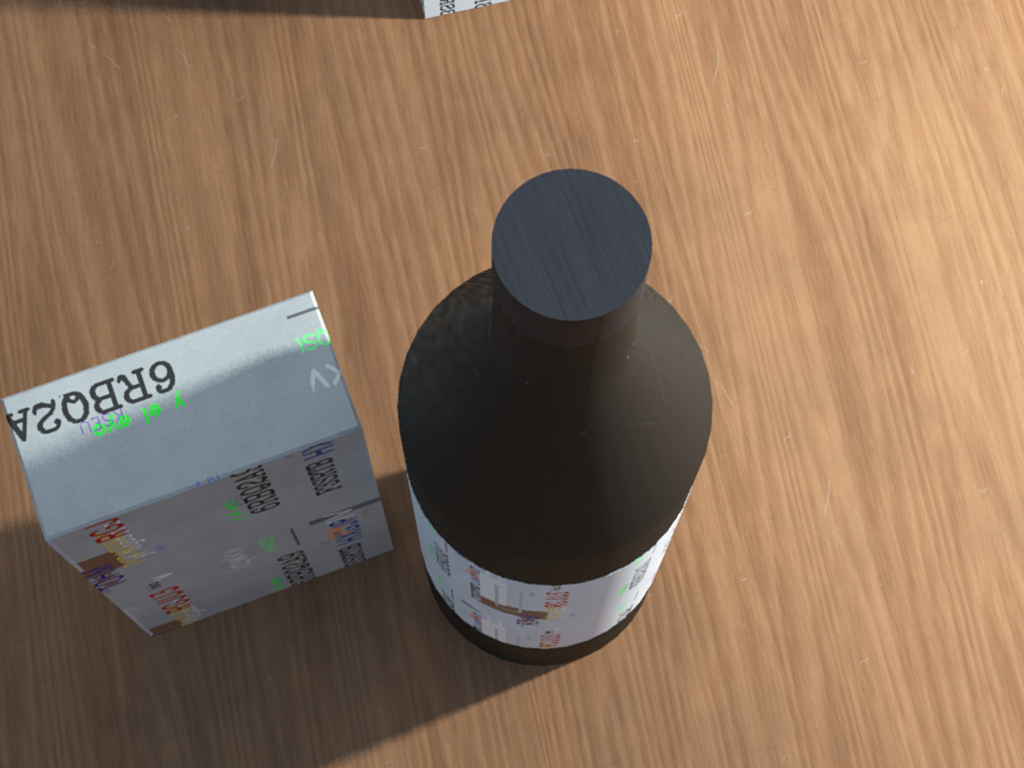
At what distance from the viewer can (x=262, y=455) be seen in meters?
0.51

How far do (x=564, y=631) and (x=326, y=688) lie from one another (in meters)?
0.10

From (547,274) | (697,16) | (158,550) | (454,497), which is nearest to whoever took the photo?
(547,274)

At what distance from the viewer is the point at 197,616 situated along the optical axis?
2.147 ft

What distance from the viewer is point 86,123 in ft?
2.32

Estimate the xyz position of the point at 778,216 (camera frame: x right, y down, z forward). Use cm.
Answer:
(9.2, -5.8, 70.0)

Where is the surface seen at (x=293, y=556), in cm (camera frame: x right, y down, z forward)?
(-6.7, 5.3, 62.3)

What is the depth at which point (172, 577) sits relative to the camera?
590 millimetres

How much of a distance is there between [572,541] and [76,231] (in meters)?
0.29

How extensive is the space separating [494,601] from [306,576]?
4.75 inches

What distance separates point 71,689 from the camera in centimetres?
65.5

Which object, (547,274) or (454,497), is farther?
(454,497)

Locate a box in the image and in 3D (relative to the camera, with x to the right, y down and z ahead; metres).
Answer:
[204, 467], at (-0.077, 0.021, 0.509)

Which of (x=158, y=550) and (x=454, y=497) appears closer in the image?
(x=454, y=497)

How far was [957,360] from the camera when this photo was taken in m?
0.69

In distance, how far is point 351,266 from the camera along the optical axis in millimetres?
694

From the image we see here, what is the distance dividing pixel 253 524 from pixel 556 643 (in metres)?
0.10

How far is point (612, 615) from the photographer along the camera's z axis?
23.33 inches
